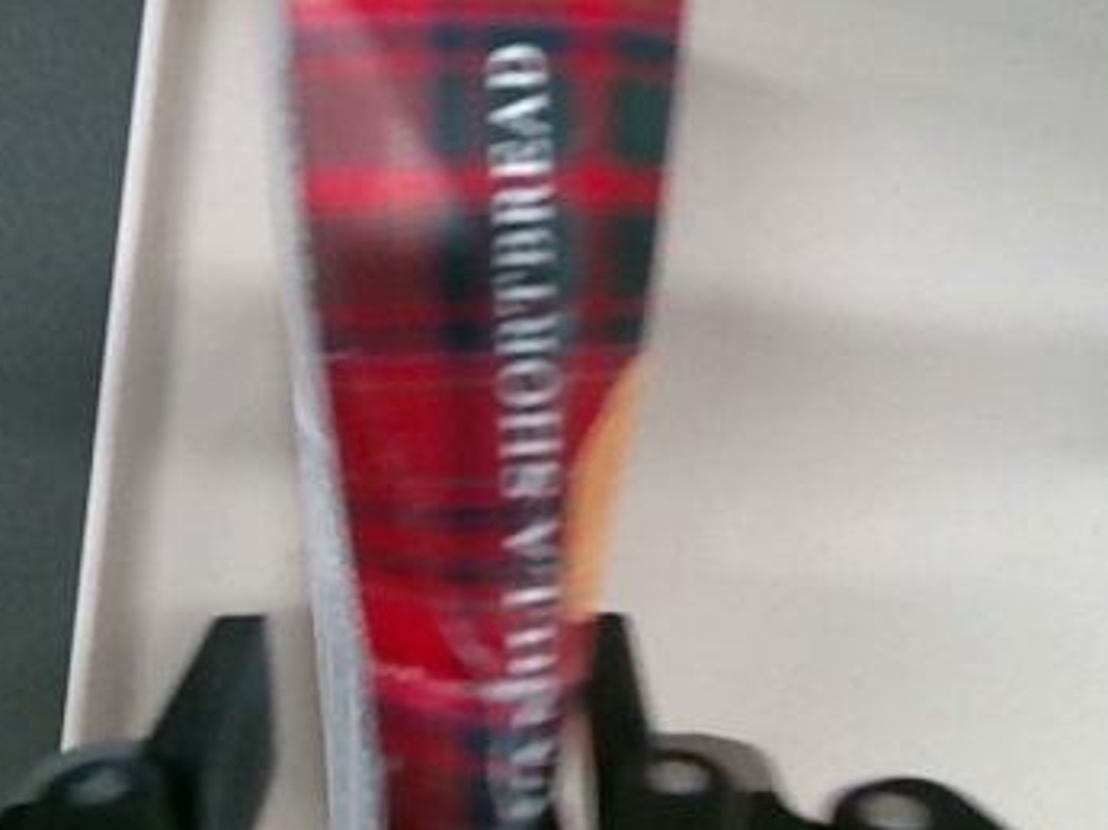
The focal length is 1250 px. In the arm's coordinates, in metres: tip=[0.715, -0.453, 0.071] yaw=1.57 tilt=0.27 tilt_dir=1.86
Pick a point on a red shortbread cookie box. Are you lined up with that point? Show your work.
Red shortbread cookie box: at (488, 443)
Spot straight below the gripper: (407, 667)
Gap right in the image ≈ -0.003 m
Gap up in the image ≈ 0.043 m
Image right, in the arm's axes = (cos(yaw), sin(yaw)) = (cos(1.57), sin(1.57)) = (0.001, 1.000)
Image up, in the arm's axes = (-sin(yaw), cos(yaw)) = (-1.000, 0.001)
Move = gap right × image right + gap up × image up = -0.003 × (0.001, 1.000) + 0.043 × (-1.000, 0.001) = (-0.043, -0.003) m
New position = tip + move = (0.715, -0.453) + (-0.043, -0.003) = (0.672, -0.456) m
Length of the move = √((-0.043)² + (-0.003)²) = 0.043 m
Lined up (within 0.02 m)? 0.043 ≥ 0.02, so no
